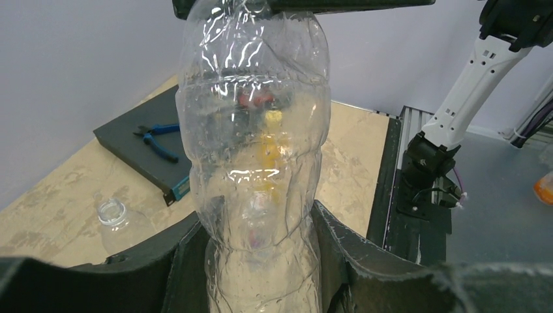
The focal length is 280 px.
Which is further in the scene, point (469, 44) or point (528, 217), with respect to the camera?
point (469, 44)

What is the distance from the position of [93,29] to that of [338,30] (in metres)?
0.611

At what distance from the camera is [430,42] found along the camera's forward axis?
28.00 inches

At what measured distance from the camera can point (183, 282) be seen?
0.083m

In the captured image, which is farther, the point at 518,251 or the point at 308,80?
the point at 518,251

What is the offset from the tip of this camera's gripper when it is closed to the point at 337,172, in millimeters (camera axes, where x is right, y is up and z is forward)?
(145, -11, 526)

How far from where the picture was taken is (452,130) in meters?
0.507

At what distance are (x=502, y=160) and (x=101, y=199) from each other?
0.961 meters

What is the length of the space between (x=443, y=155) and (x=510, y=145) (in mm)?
389

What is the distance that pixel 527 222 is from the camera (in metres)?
0.589

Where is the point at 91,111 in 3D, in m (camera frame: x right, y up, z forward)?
(-0.470, 0.114, 0.695)

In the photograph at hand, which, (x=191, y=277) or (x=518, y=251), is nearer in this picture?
(x=191, y=277)

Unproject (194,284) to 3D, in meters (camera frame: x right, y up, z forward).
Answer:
(-0.029, -0.043, 0.094)

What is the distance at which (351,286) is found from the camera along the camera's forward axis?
6.4cm

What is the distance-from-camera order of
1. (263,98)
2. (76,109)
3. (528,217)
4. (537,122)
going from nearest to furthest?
(263,98) → (528,217) → (76,109) → (537,122)

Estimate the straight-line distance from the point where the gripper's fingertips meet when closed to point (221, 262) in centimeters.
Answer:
4.9

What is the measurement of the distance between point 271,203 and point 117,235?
0.339 meters

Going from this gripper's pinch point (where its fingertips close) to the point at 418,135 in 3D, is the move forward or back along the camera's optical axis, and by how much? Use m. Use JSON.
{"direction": "forward", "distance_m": 0.412}

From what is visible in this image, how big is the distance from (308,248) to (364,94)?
0.839 m

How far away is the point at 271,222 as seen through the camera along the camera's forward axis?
0.098m

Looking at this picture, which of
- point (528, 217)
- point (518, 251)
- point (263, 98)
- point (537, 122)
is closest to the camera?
point (263, 98)

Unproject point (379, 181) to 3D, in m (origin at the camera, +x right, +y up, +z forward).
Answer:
(0.235, -0.056, 0.663)

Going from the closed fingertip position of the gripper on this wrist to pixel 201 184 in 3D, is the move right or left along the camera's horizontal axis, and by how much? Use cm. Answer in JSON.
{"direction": "left", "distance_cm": 2.0}

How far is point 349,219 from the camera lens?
0.587 m

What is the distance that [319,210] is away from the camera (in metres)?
0.121

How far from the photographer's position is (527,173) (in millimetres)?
685

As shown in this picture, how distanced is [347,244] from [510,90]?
872 millimetres
